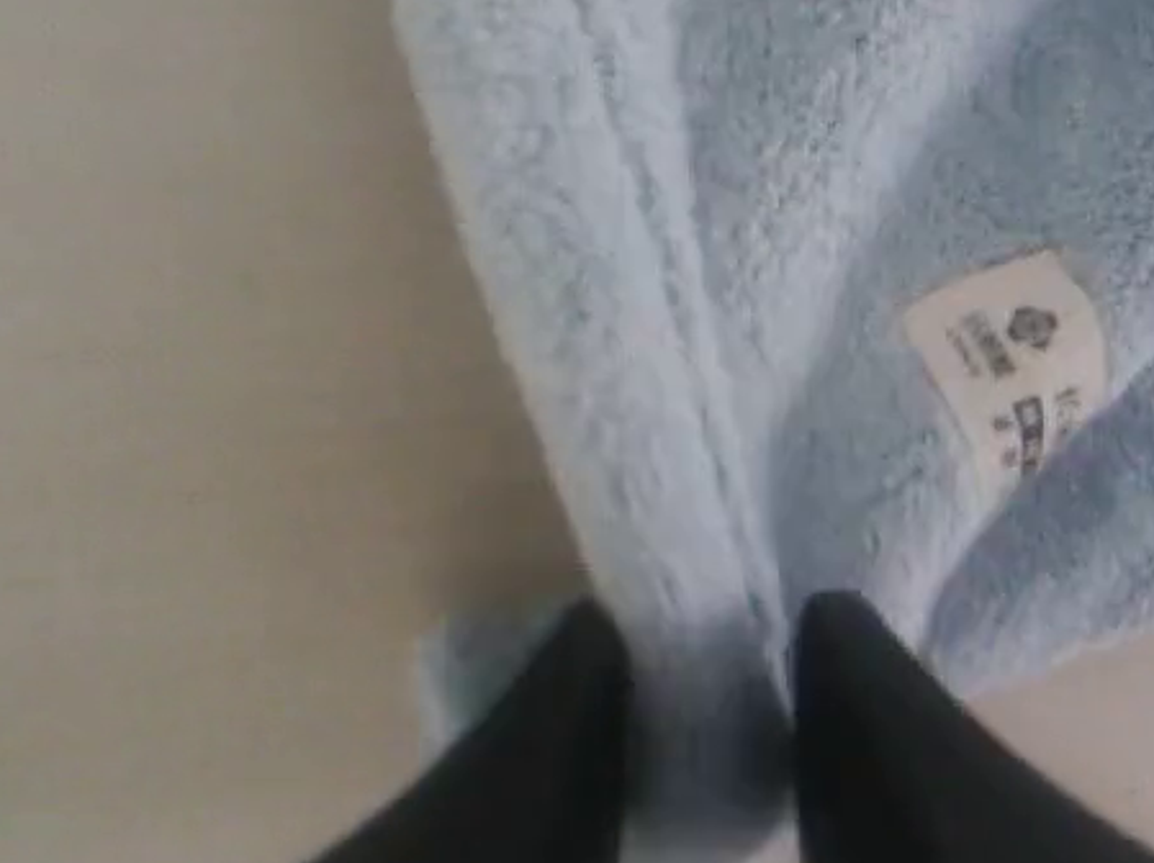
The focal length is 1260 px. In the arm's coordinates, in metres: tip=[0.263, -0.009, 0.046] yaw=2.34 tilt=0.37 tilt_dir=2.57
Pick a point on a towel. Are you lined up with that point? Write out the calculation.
Towel: at (1006, 245)
Going straight down, the gripper lands at: (724, 741)
Error right in the picture ~ 0.052 m
Error up in the picture ~ 0.040 m
Picture right, in the arm's axes = (cos(yaw), sin(yaw)) = (cos(2.34), sin(2.34)) = (-0.696, 0.718)
Picture up, in the arm's axes = (-sin(yaw), cos(yaw)) = (-0.718, -0.696)
Move = error right * picture right + error up * picture up = 0.052 * (-0.696, 0.718) + 0.040 * (-0.718, -0.696) = (-0.065, 0.009) m
New position = tip + move = (0.263, -0.009) + (-0.065, 0.009) = (0.198, 0.000) m
Length of the move = sqrt((-0.065)**2 + 0.009**2) = 0.066 m
Lined up (within 0.02 m)? 0.066 >= 0.02, so no
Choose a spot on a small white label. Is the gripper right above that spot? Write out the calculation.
Small white label: at (1011, 342)
Going straight down, the gripper lands at: (724, 741)
Error right in the picture ~ 0.050 m
Error up in the picture ~ 0.029 m
Picture right, in the arm's axes = (cos(yaw), sin(yaw)) = (cos(2.34), sin(2.34)) = (-0.696, 0.718)
Picture up, in the arm's axes = (-sin(yaw), cos(yaw)) = (-0.718, -0.696)
Move = error right * picture right + error up * picture up = 0.050 * (-0.696, 0.718) + 0.029 * (-0.718, -0.696) = (-0.056, 0.016) m
New position = tip + move = (0.263, -0.009) + (-0.056, 0.016) = (0.207, 0.007) m
Length of the move = sqrt((-0.056)**2 + 0.016**2) = 0.058 m
Lined up (within 0.02 m)? 0.058 >= 0.02, so no
